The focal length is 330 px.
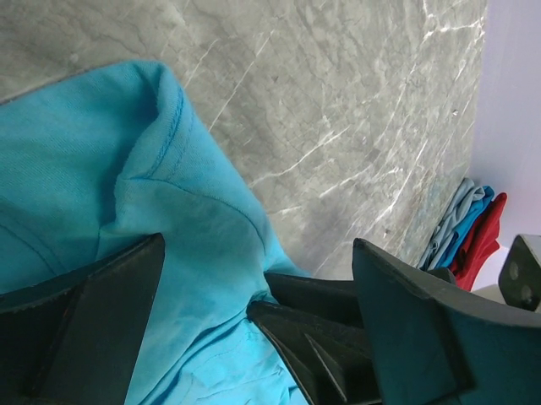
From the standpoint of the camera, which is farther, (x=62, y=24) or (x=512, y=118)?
(x=512, y=118)

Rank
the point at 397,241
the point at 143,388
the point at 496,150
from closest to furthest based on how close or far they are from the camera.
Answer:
the point at 143,388
the point at 397,241
the point at 496,150

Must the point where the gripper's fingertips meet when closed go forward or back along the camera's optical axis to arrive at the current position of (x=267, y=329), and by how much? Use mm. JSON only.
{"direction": "forward", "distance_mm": 49}

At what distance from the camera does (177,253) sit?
0.16 meters

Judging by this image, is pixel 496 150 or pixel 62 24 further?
pixel 496 150

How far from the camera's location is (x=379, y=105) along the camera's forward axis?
0.900 feet

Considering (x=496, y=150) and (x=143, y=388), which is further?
(x=496, y=150)

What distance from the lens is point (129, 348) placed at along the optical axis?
4.54 inches

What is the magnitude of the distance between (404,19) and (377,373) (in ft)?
0.83

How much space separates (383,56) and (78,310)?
0.837 ft

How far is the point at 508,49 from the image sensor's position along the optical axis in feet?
1.41

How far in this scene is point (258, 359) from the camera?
0.776ft

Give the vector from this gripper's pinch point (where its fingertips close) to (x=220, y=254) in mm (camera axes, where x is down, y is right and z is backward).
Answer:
(8, -20, -23)

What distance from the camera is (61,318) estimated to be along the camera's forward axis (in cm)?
7.8

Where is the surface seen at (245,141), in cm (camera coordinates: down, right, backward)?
(-3.3, -1.2, -17.3)

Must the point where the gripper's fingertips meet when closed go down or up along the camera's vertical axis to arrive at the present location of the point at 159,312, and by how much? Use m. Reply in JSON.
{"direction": "down", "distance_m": 0.034}

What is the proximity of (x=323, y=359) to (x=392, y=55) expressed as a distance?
0.23 metres

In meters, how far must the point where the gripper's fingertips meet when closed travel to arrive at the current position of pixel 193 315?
0.06

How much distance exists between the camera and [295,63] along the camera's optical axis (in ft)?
0.59

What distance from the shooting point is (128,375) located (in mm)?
115

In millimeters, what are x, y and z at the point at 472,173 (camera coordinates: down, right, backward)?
(-67, 431, -697)

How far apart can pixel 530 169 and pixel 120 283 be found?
0.71 m

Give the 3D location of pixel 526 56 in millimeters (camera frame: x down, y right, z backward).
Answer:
(-192, 334, -426)

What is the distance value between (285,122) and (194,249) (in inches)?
3.48

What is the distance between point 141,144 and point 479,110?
0.59 m

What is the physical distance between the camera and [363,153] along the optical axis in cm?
28.2

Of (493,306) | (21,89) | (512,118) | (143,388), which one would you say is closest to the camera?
(493,306)
